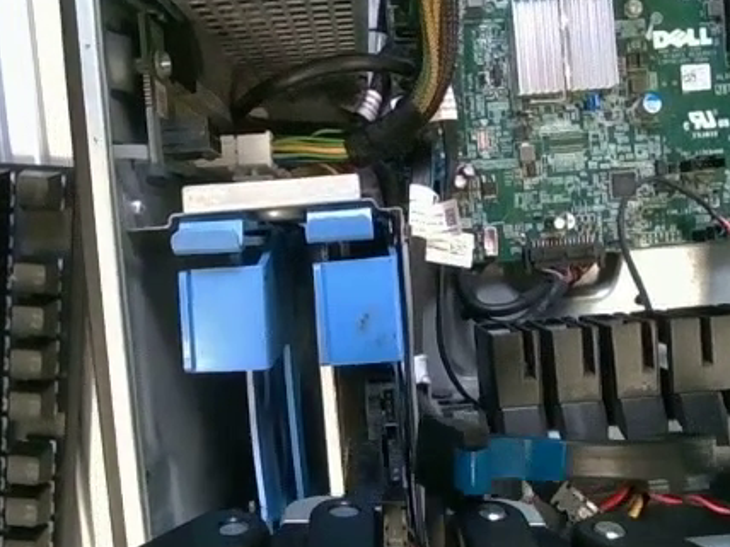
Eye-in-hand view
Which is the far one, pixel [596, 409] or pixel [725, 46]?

pixel [725, 46]

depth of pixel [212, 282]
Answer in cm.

16.9 centimetres

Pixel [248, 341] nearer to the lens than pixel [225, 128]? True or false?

true

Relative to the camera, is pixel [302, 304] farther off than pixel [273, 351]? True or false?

true

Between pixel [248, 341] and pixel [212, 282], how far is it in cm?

1.8 centimetres

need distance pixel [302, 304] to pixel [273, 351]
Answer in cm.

3.7 centimetres

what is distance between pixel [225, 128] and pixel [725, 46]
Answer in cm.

22.7 centimetres

